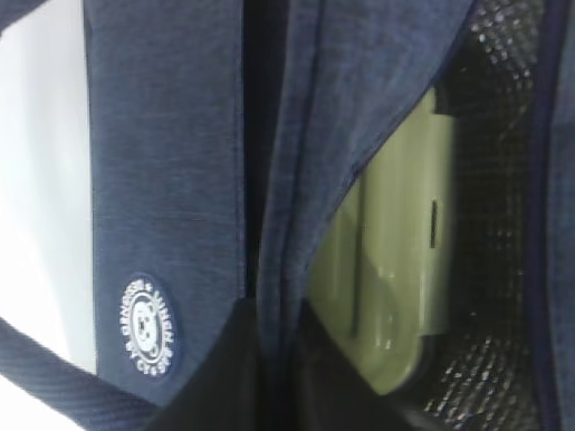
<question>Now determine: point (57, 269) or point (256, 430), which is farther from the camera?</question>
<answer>point (57, 269)</answer>
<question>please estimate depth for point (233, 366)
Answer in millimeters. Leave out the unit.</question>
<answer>89</answer>
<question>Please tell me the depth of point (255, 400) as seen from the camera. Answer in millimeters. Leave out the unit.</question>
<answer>81</answer>
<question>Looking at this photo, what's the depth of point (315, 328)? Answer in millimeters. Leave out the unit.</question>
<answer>103</answer>
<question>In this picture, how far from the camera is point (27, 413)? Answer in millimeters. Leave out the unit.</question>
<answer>261</answer>
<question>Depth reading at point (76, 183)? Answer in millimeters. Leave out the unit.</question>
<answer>263</answer>
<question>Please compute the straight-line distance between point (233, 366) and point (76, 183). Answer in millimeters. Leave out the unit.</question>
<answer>202</answer>
